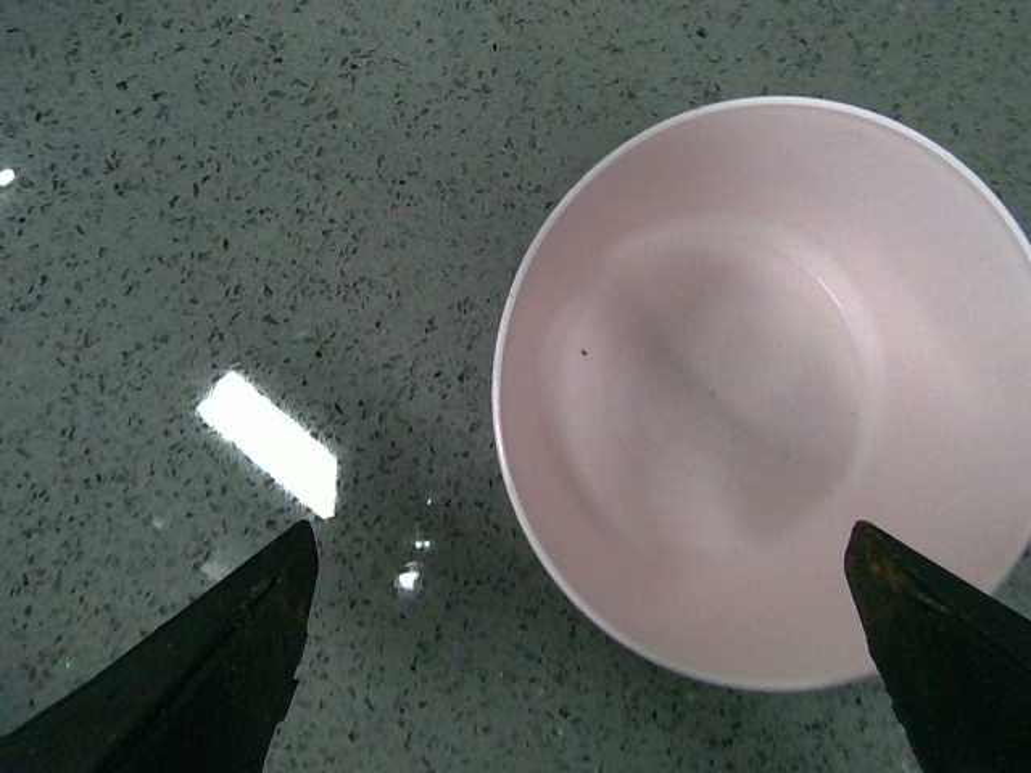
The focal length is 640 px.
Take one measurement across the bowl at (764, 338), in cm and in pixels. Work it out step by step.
Physical size ≈ 11.8 cm
Edges: (761, 99), (761, 688)
Apparent size = 688 - 99 = 589 px
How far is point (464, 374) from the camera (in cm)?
17.0
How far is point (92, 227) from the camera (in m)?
0.166
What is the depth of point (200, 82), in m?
0.168
